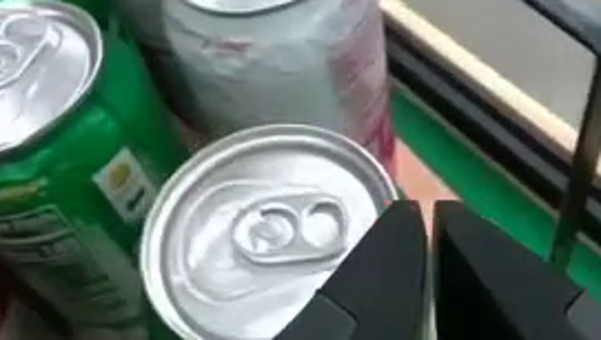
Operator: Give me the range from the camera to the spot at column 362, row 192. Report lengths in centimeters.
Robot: 15.4 centimeters
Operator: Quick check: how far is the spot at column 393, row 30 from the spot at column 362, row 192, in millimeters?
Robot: 255 millimeters
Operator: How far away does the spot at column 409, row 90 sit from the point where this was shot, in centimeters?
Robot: 37.9 centimeters
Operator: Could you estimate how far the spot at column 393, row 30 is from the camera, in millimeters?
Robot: 392 millimeters
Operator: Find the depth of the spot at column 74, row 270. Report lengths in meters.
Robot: 0.214 meters
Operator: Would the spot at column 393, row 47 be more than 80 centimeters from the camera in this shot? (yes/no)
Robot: no
